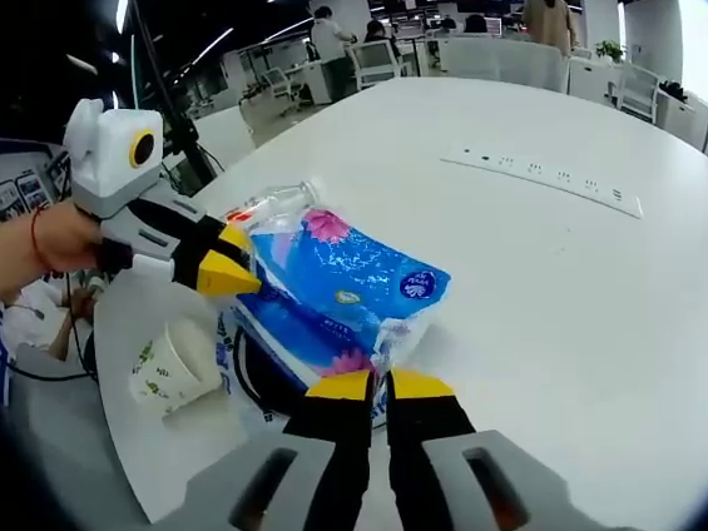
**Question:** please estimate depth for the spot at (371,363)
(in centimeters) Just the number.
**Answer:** 12.3

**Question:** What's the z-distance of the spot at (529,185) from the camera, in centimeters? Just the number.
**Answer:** 25.2

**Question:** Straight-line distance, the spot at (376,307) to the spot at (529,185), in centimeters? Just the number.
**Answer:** 24.9

